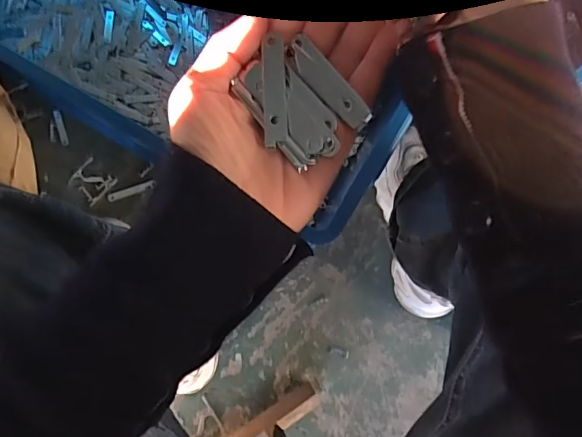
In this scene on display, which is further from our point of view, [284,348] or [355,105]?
[284,348]

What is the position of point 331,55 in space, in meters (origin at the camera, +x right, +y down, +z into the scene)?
(0.018, -0.074, 0.224)

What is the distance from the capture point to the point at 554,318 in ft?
0.624

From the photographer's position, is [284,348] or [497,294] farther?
[284,348]

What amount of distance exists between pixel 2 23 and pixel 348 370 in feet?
2.255

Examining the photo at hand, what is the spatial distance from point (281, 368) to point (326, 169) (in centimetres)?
52.1

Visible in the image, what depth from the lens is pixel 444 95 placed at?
0.198 meters

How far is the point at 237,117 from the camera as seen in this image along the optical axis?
21.6cm

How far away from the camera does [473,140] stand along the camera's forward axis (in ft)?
0.643

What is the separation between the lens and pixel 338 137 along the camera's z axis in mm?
219

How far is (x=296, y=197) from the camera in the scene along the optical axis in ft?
0.699

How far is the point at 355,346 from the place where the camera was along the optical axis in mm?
693

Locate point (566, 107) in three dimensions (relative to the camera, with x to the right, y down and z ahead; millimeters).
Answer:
(108, -43, 193)

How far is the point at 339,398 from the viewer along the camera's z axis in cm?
68.5

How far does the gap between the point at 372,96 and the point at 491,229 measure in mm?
77

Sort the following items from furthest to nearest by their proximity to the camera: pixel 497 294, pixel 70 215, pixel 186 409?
1. pixel 186 409
2. pixel 70 215
3. pixel 497 294

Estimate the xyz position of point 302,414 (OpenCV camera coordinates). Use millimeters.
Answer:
(16, 264, 668)

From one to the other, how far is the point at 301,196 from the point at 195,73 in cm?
7.1

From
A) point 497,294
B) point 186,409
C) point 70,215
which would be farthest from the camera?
point 186,409

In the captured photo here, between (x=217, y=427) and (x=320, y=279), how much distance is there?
24.4cm

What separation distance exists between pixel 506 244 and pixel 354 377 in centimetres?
53.9

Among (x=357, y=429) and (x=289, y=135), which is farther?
(x=357, y=429)

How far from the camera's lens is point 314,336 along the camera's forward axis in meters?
0.692
